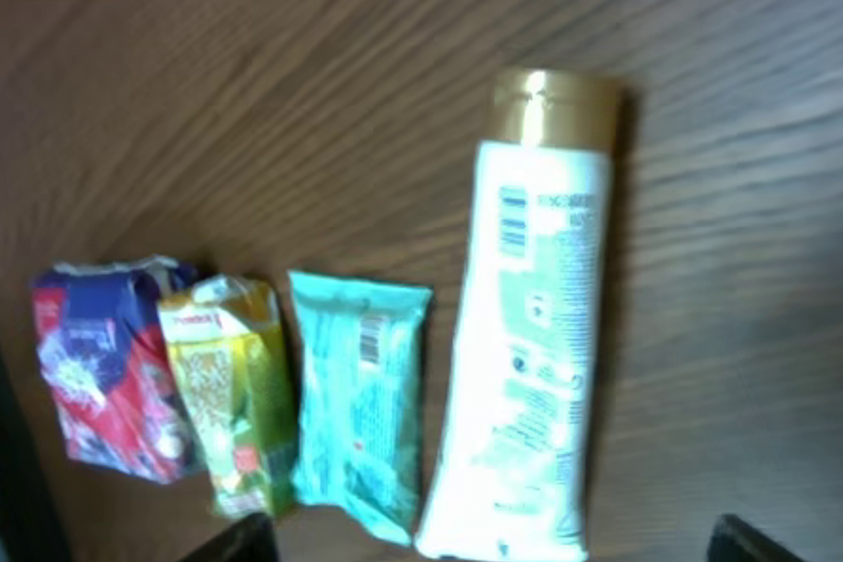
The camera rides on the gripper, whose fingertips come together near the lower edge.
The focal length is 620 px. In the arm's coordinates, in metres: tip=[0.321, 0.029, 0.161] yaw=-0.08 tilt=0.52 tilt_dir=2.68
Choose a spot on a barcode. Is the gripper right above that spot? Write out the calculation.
Barcode: pixel (514, 201)
Going straight down, the gripper lands at: (693, 321)
Offset right in the image: about -0.055 m
Offset up in the image: about 0.046 m
Image right, in the arm's axes = (cos(yaw), sin(yaw)) = (cos(-0.08), sin(-0.08)) = (0.997, -0.080)
Image up, in the arm's axes = (-sin(yaw), cos(yaw)) = (0.080, 0.997)
Move = offset right * image right + offset up * image up = -0.055 * (0.997, -0.080) + 0.046 * (0.080, 0.997) = (-0.051, 0.050) m
New position = tip + move = (0.321, 0.029) + (-0.051, 0.050) = (0.270, 0.079) m
Distance to move = sqrt((-0.051)^2 + 0.050^2) = 0.071 m
Lined up (within 0.02 m)? 0.071 >= 0.02, so no
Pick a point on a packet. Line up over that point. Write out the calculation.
Packet: pixel (357, 315)
Going straight down, the gripper lands at: (693, 321)
Offset right in the image: about -0.155 m
Offset up in the image: about -0.012 m
Image right, in the arm's axes = (cos(yaw), sin(yaw)) = (cos(-0.08), sin(-0.08)) = (0.997, -0.080)
Image up, in the arm's axes = (-sin(yaw), cos(yaw)) = (0.080, 0.997)
Move = offset right * image right + offset up * image up = -0.155 * (0.997, -0.080) + (-0.012) * (0.080, 0.997) = (-0.155, 0.000) m
New position = tip + move = (0.321, 0.029) + (-0.155, 0.000) = (0.166, 0.029) m
Distance to move = sqrt((-0.155)^2 + 0.000^2) = 0.155 m
Already lined up (within 0.02 m)? 0.155 >= 0.02, so no
